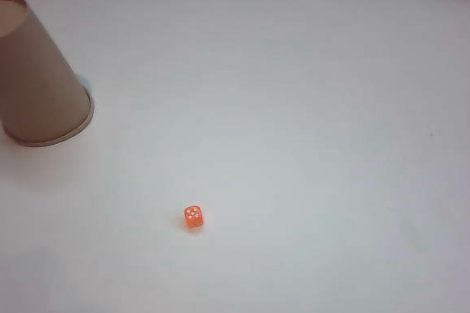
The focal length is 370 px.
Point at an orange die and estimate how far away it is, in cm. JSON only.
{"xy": [192, 212], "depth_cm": 26.1}
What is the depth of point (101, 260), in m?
0.26
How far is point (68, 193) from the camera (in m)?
0.28
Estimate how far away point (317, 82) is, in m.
0.34
